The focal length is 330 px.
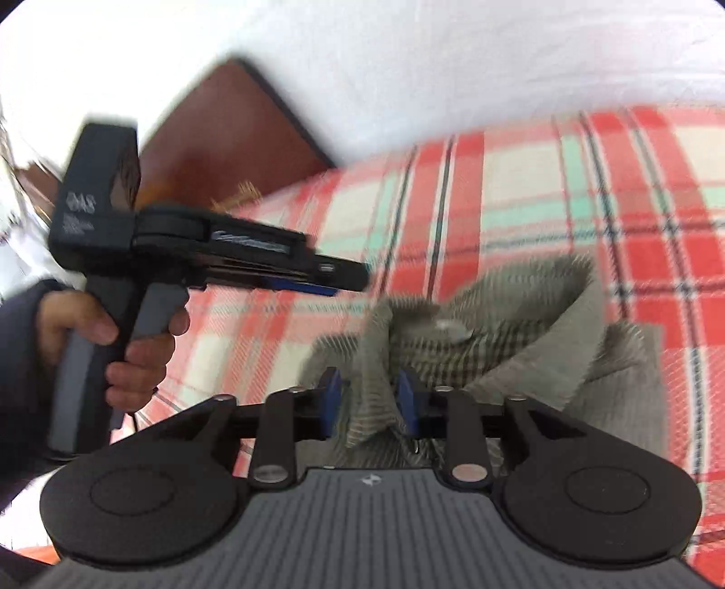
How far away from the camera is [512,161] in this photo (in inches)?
10.83

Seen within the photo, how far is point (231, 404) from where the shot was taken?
8.5 centimetres

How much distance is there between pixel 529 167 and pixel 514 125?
77 millimetres

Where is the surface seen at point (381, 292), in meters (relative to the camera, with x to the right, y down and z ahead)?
(0.011, -0.003, 0.296)

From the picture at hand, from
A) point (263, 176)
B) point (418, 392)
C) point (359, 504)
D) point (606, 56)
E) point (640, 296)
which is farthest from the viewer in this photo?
point (263, 176)

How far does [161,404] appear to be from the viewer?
0.441 meters

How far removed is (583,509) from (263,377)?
0.329 metres

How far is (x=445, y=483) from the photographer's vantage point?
5.4 cm

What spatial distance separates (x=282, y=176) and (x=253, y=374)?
1.057 feet

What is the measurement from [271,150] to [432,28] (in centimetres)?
29.7

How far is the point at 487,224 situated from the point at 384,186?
0.479ft

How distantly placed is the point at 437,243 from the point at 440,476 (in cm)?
24.5

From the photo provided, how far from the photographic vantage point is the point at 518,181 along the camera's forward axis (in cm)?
26.0

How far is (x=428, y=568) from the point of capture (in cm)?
3.5

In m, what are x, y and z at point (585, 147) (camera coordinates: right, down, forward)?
(0.191, -0.131, 0.232)

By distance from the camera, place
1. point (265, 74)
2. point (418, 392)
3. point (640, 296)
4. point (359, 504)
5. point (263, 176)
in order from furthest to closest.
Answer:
point (263, 176)
point (265, 74)
point (640, 296)
point (418, 392)
point (359, 504)

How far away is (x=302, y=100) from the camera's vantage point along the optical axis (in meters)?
0.393

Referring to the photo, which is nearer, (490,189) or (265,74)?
(490,189)

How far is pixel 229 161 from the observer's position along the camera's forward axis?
510 mm

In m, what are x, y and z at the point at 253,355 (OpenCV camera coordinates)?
(-0.127, 0.066, 0.357)

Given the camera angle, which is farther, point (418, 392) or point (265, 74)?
point (265, 74)

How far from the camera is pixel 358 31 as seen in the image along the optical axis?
0.291m

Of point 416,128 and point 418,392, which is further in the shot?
point 416,128
